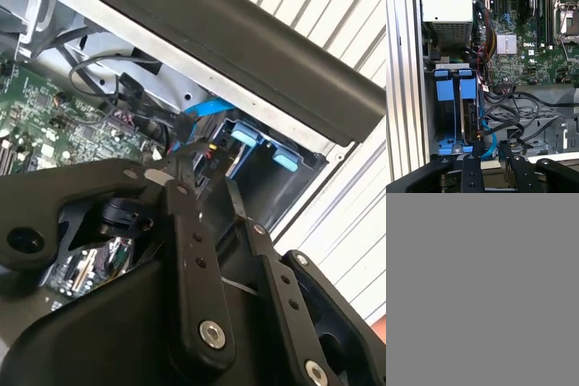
nearer the camera, the spot at <543, 31> or the blue-framed disk near <469, 116>:
the blue-framed disk near <469, 116>
viewer distance to the spot at <442, 184>:
10 cm
sensor-to-spot at <433, 52> distance:
22 cm
the spot at <553, 110> depth:
36 cm
